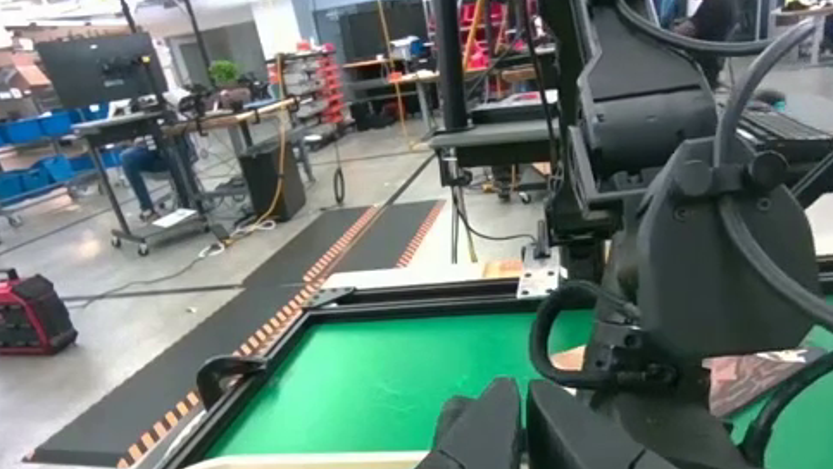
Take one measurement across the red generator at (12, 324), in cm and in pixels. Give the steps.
Real size ~ 44.1 cm
Opposite edges: (12, 269), (12, 354)
Size in the image = 354 - 269 = 85 px
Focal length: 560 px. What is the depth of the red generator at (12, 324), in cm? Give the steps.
Distance = focal length * real size / size in the image = 560 * 44.1 / 85 = 290.5 cm
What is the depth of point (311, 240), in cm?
377.0
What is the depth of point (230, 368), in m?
0.637
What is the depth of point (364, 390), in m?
0.598
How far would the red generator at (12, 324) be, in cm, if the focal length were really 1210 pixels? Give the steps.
Distance = focal length * real size / size in the image = 1210 * 44.1 / 85 = 627.8 cm
